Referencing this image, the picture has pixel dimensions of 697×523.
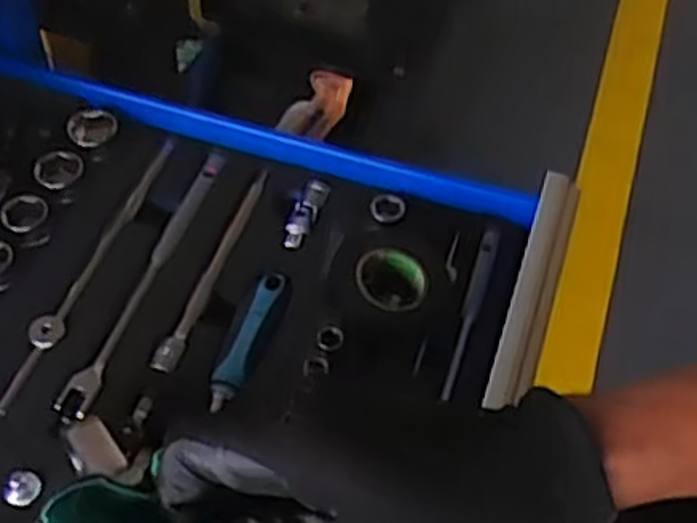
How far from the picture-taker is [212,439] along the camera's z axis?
0.329 m

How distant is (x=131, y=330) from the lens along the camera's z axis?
472 mm

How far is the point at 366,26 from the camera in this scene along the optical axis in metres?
1.565

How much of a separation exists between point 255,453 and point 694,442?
6.31 inches

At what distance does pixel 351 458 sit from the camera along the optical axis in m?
0.326

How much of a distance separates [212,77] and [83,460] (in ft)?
3.825

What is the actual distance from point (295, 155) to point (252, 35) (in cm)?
104.5

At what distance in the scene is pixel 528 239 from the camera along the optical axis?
52.3 cm

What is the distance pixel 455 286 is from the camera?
1.633 ft

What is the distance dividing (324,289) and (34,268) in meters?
0.158

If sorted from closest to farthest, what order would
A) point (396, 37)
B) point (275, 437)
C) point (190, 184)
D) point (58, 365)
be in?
point (275, 437)
point (58, 365)
point (190, 184)
point (396, 37)

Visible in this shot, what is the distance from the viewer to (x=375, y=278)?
488 millimetres

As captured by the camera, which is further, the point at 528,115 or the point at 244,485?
the point at 528,115

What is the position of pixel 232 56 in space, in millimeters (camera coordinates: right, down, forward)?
(-192, -337, 1513)

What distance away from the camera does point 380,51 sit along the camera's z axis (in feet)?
5.306

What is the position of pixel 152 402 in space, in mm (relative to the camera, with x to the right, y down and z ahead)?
(-97, 70, 456)

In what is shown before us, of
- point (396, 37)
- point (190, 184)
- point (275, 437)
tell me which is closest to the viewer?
point (275, 437)

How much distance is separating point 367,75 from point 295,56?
16.6cm

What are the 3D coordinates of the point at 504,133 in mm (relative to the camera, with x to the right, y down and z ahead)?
(300, -247, 1764)

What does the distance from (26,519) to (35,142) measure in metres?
0.245

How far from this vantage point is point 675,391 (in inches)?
13.64

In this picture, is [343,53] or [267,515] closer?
[267,515]

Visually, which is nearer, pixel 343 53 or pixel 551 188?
pixel 551 188
